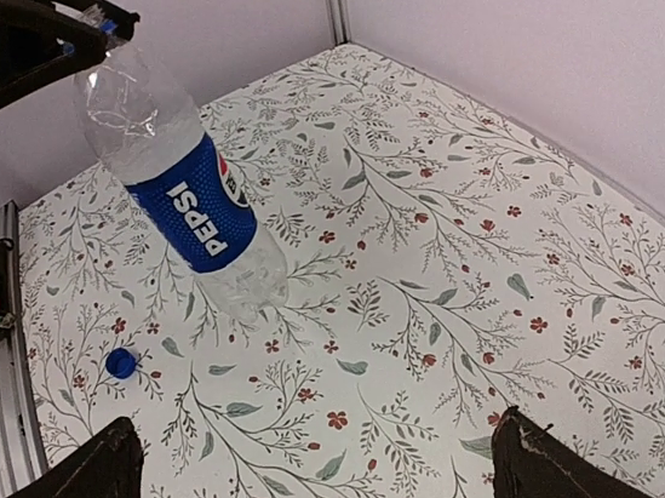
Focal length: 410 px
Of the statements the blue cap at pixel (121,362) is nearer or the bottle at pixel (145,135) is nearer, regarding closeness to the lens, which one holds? the bottle is nearer
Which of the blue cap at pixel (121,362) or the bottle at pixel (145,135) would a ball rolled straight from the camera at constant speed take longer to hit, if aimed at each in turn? the blue cap
